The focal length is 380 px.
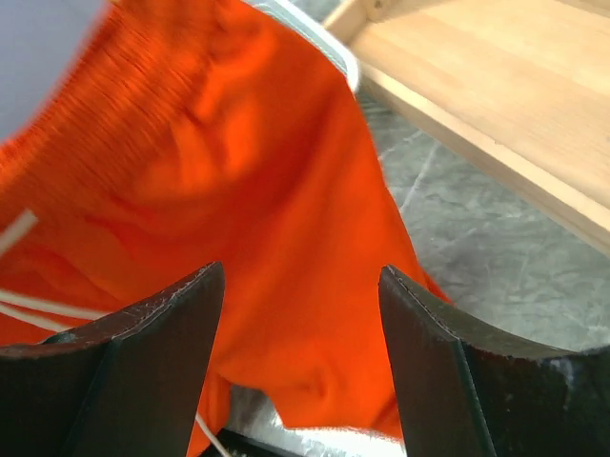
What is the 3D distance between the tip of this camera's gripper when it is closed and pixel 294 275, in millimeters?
148

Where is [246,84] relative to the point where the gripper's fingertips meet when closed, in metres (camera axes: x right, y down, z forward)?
(-0.032, -0.098, 0.060)

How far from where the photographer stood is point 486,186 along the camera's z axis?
413mm

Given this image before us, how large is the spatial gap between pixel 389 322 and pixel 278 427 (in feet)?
1.188

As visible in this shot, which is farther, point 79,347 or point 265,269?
point 265,269

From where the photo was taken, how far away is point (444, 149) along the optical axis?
1.474 ft

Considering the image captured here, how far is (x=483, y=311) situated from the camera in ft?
1.226

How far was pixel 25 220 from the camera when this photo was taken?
7.54 inches

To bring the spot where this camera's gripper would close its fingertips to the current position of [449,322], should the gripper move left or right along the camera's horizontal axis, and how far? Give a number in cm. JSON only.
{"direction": "right", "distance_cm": 3.7}

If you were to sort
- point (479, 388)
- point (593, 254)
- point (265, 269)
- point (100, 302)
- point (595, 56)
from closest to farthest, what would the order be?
point (479, 388), point (100, 302), point (265, 269), point (593, 254), point (595, 56)

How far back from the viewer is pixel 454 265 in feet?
1.315

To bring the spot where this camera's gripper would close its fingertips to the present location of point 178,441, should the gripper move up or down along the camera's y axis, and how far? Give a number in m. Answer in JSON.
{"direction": "down", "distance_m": 0.041}

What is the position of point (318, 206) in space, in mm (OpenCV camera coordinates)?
(5, -15, 274)

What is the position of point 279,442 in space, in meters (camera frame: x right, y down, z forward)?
(-0.037, 0.242, 0.417)

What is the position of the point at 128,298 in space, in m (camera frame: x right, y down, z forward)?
(-0.121, 0.047, 0.245)

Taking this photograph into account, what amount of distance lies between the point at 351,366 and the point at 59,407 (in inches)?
11.76

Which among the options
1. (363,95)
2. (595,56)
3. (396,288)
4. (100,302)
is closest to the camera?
(396,288)

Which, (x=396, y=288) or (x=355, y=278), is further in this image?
(x=355, y=278)

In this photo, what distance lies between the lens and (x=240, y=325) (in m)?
0.301

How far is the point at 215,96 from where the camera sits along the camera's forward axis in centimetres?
20.9

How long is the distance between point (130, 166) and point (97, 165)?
1.6 centimetres

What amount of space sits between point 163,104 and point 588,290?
38.5cm

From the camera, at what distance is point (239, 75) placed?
0.680 feet

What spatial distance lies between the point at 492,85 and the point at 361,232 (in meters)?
0.298

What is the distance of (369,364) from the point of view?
1.072 ft

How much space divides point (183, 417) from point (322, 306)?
21.4 centimetres
